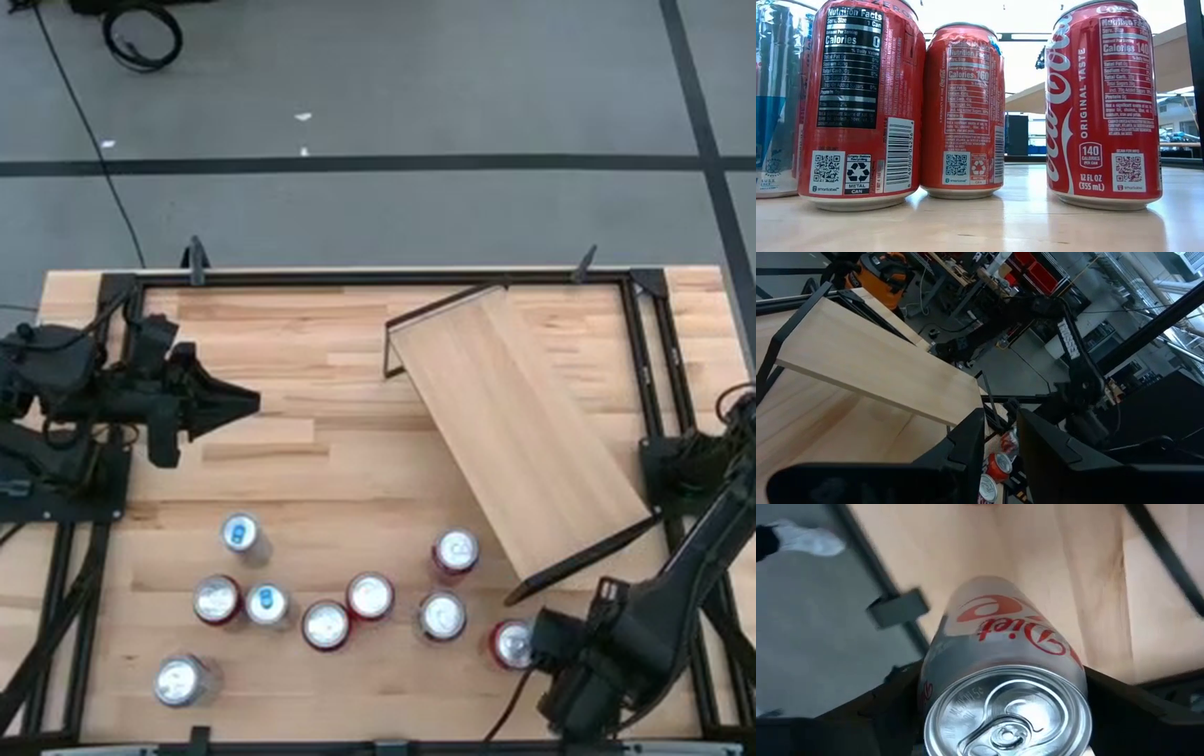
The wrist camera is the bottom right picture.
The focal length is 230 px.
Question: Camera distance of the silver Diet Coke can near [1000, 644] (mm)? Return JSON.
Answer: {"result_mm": 71}

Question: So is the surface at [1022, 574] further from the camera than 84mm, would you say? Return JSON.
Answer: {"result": true}

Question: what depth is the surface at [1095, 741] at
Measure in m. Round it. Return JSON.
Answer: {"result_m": 0.08}

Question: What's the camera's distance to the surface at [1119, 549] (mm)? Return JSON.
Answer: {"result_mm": 183}

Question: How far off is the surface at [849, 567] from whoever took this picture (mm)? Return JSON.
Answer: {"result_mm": 824}

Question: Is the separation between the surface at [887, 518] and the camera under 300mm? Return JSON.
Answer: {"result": true}

